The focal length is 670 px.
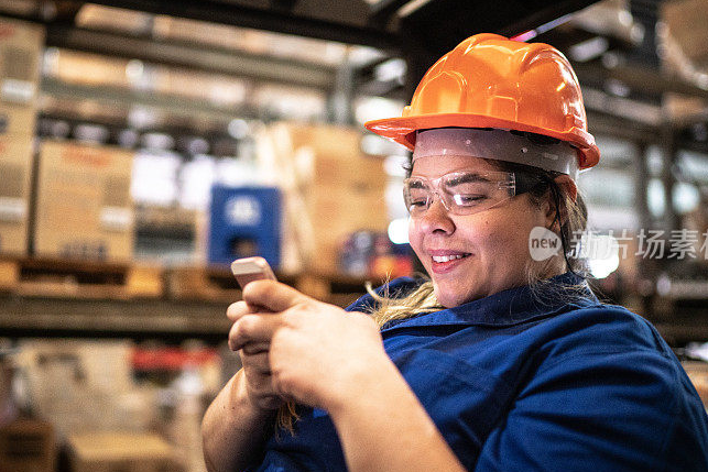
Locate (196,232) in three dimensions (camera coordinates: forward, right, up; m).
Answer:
(7.13, -1.68, 0.03)

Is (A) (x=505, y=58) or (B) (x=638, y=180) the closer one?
(A) (x=505, y=58)

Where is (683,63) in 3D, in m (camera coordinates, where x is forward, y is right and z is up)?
(5.82, 2.79, 1.47)

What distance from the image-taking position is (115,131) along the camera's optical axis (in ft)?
22.9

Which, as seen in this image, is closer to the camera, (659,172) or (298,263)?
(298,263)

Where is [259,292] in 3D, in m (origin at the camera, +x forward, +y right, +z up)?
(1.22, -0.17, -0.10)

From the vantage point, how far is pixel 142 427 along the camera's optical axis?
4744 mm

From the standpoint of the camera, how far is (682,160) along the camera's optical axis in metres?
6.78

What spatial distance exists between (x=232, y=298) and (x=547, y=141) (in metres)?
2.83

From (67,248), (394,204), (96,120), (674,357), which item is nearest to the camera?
(674,357)

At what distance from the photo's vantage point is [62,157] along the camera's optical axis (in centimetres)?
381

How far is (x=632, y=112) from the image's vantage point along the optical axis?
8.55 meters

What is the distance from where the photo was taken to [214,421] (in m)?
1.68

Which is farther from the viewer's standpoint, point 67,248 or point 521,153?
point 67,248

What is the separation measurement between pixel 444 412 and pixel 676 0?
212 inches

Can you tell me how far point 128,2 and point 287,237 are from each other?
9.09ft

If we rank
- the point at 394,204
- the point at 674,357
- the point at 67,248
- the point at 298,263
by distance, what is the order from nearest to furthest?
the point at 674,357
the point at 67,248
the point at 298,263
the point at 394,204

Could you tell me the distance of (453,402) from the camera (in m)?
1.27

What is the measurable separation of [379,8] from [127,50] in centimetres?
319

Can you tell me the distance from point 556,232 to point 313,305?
67 centimetres

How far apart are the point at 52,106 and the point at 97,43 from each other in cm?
206

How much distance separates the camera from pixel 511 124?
1.49 m

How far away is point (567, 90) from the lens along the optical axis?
1581 mm
